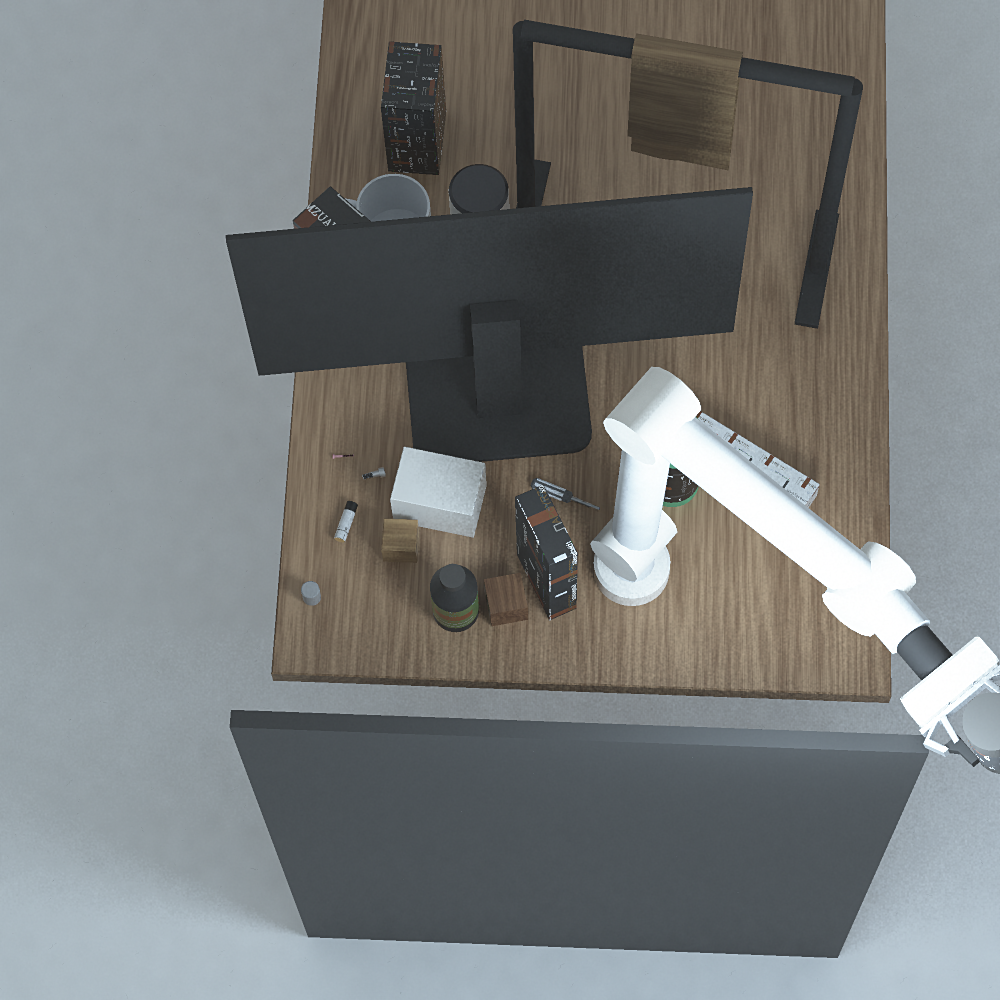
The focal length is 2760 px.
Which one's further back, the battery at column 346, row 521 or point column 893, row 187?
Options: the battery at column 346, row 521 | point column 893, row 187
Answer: point column 893, row 187
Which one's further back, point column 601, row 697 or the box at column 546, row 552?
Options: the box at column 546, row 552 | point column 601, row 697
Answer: point column 601, row 697
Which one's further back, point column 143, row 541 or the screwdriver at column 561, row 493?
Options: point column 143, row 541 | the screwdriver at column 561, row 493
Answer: point column 143, row 541
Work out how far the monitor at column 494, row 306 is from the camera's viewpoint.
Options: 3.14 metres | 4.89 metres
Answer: 3.14 metres
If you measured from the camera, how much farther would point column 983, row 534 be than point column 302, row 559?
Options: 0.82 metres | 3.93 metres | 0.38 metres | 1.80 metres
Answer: 0.82 metres
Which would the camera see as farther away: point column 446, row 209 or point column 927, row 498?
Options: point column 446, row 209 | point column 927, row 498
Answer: point column 927, row 498
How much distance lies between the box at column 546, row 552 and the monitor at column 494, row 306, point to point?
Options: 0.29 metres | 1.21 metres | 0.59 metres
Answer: 0.29 metres
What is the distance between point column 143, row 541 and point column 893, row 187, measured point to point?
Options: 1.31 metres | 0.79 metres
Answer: 1.31 metres
